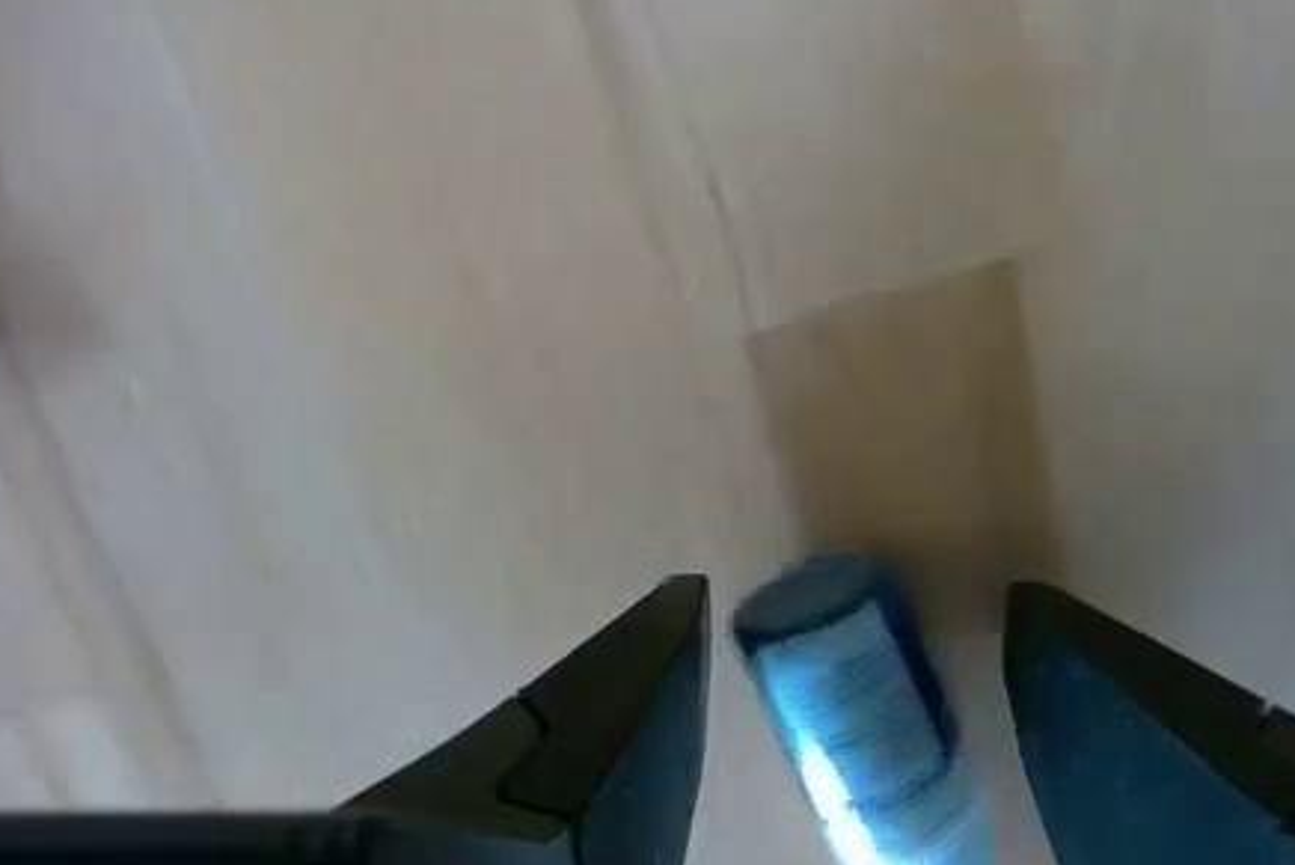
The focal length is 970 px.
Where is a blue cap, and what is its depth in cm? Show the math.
Position in the image: (815, 601)
Edges: (735, 632), (873, 563)
Size in pixels = √((873 − 735)² + (632 − 563)²) = 154 px
Real size ≈ 1.7 cm
Depth = focal length × real size ÷ size in pixels = 970 × 1.7 ÷ 154 = 10.7 cm
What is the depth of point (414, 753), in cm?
11.9
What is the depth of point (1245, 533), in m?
0.11
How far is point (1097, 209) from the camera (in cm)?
10.0
